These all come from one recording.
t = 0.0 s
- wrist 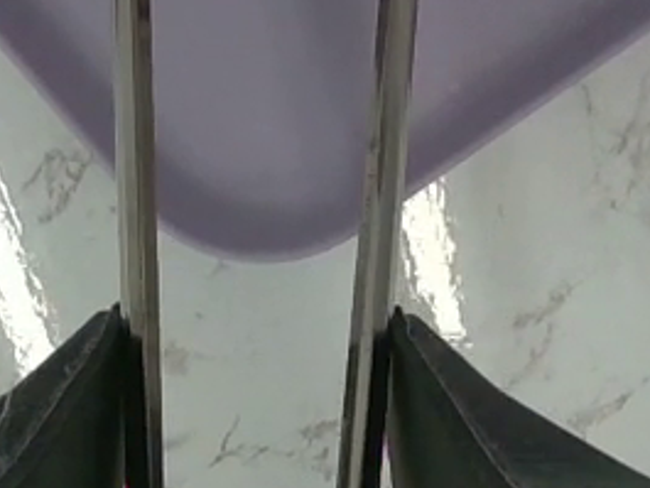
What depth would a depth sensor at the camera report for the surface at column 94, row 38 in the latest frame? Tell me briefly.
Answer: Roughly 20.3cm.
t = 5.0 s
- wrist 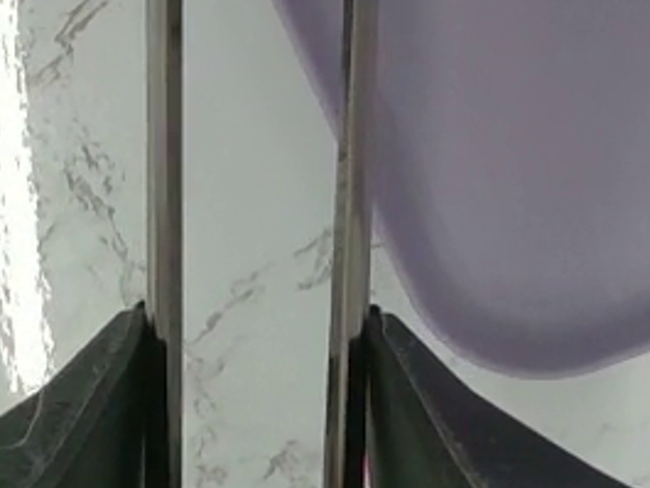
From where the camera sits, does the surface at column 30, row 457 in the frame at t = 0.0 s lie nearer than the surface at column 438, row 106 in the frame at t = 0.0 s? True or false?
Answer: True
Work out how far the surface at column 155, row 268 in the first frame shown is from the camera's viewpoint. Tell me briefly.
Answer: 22.7cm.
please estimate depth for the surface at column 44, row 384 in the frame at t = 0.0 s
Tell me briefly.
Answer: Roughly 11.2cm.
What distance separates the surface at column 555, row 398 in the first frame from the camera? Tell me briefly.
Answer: Roughly 24.7cm.
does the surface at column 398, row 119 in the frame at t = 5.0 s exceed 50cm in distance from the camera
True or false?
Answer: False
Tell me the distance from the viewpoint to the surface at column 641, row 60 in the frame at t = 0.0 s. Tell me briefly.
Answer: About 21.5cm.
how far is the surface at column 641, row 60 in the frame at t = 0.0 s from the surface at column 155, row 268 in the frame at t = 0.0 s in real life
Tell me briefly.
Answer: Roughly 12.0cm.
